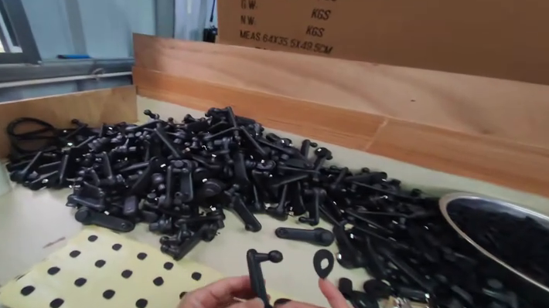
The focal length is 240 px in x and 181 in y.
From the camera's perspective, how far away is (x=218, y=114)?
0.504m

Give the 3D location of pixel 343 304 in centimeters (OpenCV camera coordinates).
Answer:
(5.8, 18.1, 24.1)

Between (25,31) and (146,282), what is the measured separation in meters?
0.712

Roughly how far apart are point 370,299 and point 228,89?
1.964ft

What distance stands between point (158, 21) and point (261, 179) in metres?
0.865

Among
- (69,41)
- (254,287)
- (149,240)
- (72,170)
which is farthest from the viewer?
(69,41)

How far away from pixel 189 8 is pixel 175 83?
0.481m

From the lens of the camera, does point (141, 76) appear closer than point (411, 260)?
No

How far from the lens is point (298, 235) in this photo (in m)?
0.425

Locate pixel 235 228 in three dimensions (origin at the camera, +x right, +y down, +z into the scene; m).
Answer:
(-0.074, 0.174, 0.426)

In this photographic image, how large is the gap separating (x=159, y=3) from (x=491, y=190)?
1.167 metres

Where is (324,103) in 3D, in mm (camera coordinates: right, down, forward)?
(103, -152, 567)

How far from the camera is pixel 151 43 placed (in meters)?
0.615

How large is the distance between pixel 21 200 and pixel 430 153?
0.826 meters

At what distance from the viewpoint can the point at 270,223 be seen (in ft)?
1.519

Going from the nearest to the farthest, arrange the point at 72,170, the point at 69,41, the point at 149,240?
the point at 149,240, the point at 72,170, the point at 69,41

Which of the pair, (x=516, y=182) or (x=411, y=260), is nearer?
(x=411, y=260)

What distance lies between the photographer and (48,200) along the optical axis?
37.3 centimetres

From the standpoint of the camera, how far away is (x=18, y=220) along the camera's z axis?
32.9cm

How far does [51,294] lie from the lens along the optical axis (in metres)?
0.242

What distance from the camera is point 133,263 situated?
12.03 inches

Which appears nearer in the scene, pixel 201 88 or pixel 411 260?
pixel 411 260

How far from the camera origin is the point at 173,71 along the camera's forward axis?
631mm
